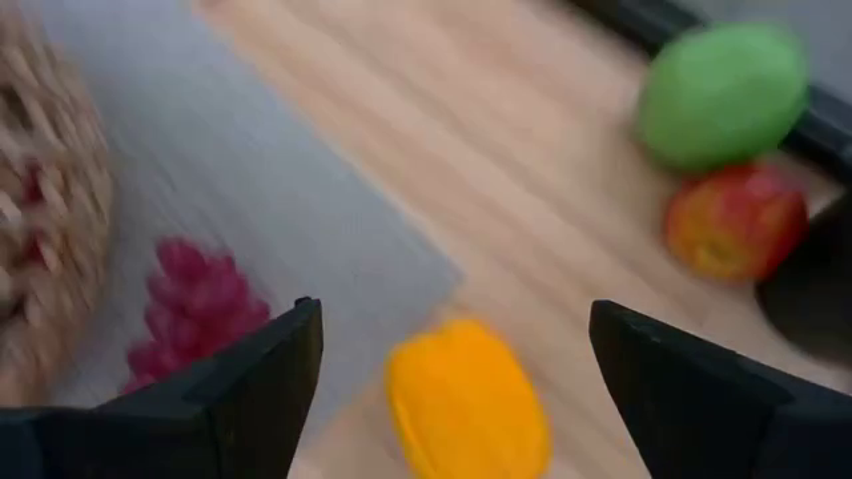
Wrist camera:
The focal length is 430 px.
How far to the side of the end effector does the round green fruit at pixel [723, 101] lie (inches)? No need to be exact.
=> 6 inches to the right, roughly.
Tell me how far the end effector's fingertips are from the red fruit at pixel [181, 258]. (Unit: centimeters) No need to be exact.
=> 19 centimeters, roughly.
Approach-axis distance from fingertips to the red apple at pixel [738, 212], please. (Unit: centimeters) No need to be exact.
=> 11 centimeters in the pointing direction.
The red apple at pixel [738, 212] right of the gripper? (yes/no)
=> Yes.
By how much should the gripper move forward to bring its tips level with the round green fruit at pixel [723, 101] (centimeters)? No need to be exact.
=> The round green fruit at pixel [723, 101]: 14 centimeters.
